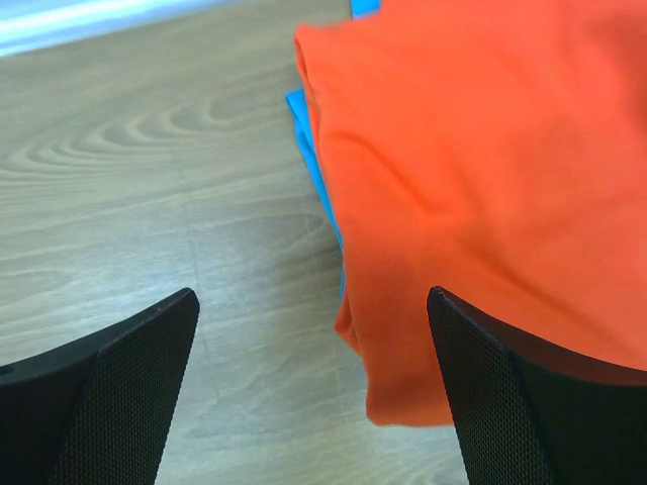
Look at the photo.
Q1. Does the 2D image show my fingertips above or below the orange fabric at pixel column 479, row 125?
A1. below

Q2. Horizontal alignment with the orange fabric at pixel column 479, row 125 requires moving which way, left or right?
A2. right

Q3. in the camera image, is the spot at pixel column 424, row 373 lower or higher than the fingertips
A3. lower

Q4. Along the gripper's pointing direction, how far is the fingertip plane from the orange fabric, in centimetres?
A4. approx. 8.9 cm

